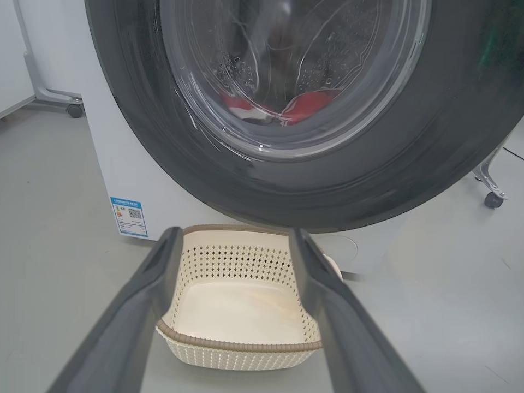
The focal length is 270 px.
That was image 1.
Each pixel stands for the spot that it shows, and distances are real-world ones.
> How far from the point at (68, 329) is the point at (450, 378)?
Estimated: 68.9 centimetres.
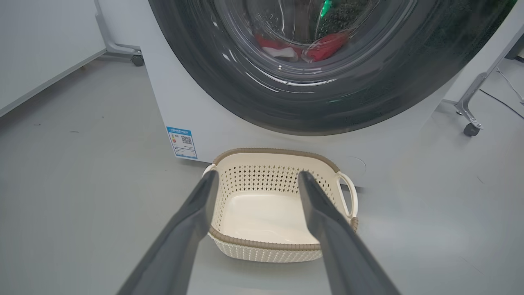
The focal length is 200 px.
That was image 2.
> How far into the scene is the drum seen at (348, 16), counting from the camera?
Roughly 33.1 centimetres from the viewpoint.
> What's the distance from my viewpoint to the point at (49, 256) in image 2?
About 37.8 centimetres from the camera.
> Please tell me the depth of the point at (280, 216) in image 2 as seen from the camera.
50.0 centimetres, roughly.
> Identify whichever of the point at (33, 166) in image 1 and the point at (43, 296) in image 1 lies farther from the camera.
The point at (33, 166) in image 1 is further away.
